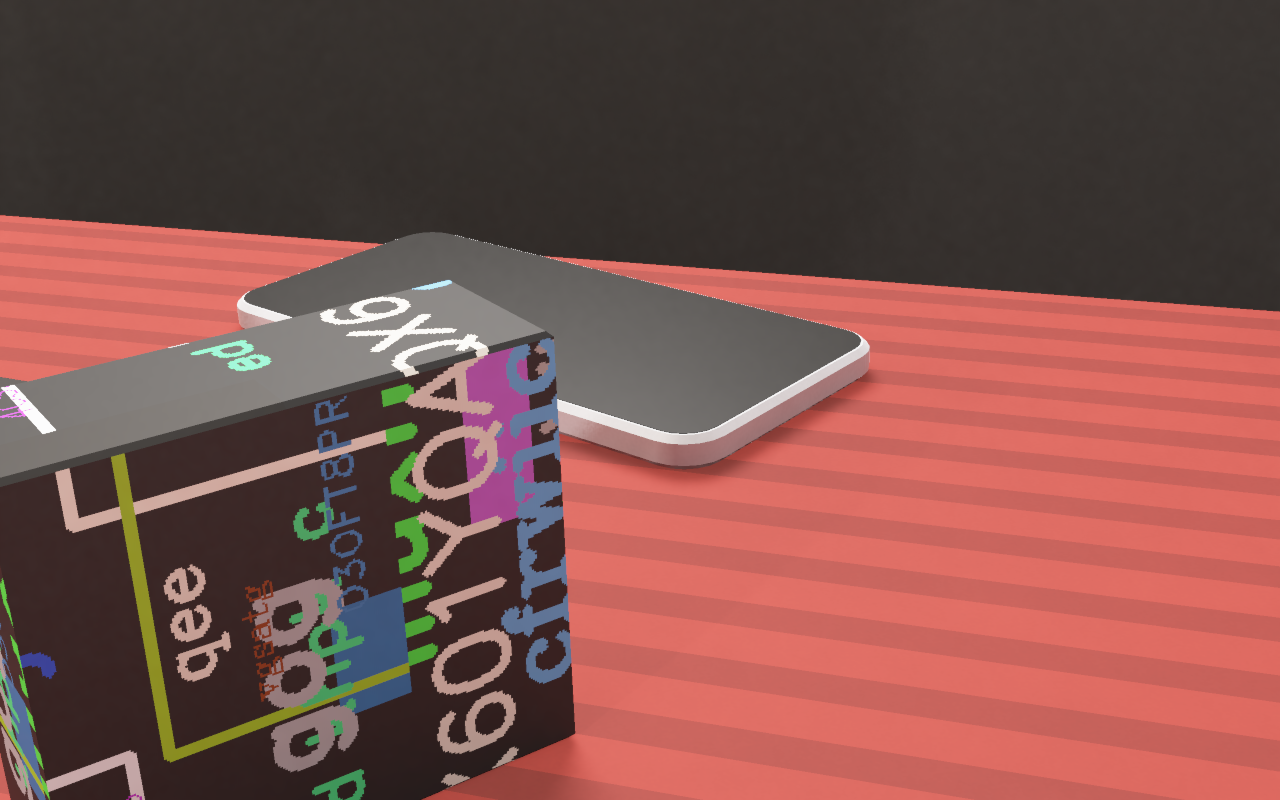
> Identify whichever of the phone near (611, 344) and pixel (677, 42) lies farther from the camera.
pixel (677, 42)
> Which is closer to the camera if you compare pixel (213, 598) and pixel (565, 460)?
pixel (213, 598)
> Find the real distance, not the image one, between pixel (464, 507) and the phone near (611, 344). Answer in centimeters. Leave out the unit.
16.2
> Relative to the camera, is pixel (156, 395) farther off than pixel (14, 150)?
No
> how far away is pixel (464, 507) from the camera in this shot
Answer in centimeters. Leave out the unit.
23.0
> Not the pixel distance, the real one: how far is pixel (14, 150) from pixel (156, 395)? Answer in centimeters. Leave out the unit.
80.0
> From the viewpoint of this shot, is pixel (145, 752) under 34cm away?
Yes
